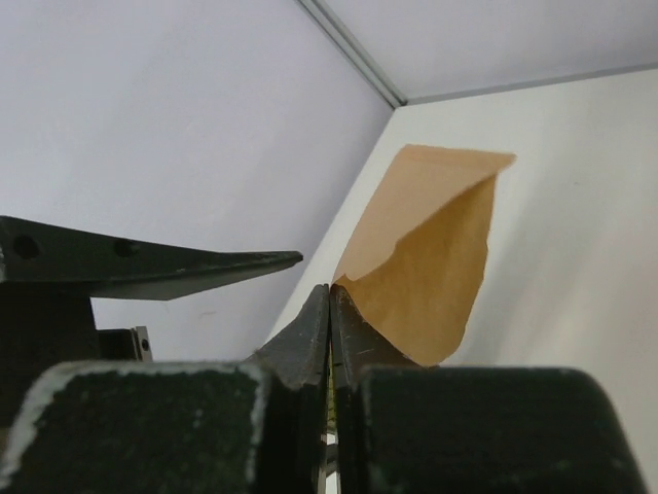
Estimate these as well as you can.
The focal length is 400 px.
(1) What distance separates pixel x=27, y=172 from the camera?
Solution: about 589 millimeters
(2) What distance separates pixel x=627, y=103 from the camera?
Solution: about 507 millimeters
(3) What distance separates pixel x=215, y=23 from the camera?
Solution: about 691 millimeters
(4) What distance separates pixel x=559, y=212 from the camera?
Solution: about 499 millimeters
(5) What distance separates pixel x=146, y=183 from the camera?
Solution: about 684 millimeters
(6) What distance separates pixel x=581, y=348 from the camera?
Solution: about 410 millimeters
